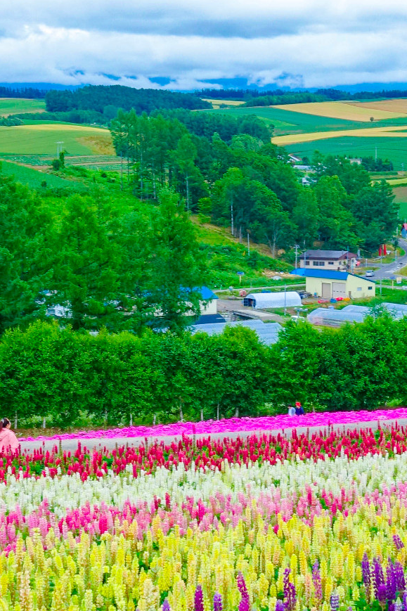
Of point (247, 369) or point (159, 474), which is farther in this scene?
point (247, 369)

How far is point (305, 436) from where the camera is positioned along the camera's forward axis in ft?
71.5

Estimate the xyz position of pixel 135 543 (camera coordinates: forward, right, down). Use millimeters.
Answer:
(10730, -666, 2351)

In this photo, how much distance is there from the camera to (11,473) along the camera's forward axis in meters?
17.4

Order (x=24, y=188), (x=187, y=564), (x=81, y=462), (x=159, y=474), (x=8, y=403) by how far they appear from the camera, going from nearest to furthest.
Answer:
(x=187, y=564)
(x=159, y=474)
(x=81, y=462)
(x=8, y=403)
(x=24, y=188)

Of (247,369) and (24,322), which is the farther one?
(24,322)

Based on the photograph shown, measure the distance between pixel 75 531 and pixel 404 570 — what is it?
410 cm

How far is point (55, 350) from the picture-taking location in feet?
118

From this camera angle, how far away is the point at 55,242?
6407 centimetres

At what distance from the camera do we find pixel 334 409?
3673 centimetres

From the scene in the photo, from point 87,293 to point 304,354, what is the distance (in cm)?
2984

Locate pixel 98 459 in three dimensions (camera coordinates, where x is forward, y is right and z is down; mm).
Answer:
(19018, -1818, 2682)

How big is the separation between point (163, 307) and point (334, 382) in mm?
33837

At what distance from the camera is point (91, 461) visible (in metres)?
18.9

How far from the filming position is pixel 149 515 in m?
12.4

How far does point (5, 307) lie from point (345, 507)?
47271 mm

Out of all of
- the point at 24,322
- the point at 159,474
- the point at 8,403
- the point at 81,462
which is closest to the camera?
the point at 159,474

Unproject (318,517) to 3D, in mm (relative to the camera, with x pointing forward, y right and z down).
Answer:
(11038, 1182, 2183)

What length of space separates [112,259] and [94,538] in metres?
54.4

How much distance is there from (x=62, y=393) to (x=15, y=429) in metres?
2.71

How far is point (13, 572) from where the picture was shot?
932 cm

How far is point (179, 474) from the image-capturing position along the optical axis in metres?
16.3

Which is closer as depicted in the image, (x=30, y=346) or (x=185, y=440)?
(x=185, y=440)
